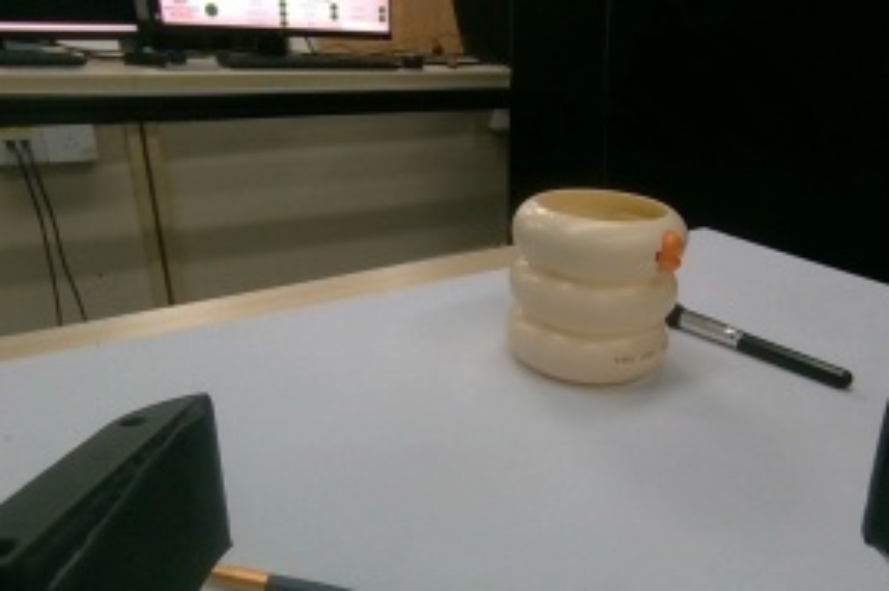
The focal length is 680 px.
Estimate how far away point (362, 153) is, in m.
1.715
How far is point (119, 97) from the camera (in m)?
1.001
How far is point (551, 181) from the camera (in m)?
1.576
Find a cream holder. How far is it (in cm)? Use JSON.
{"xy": [598, 237], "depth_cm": 36.0}
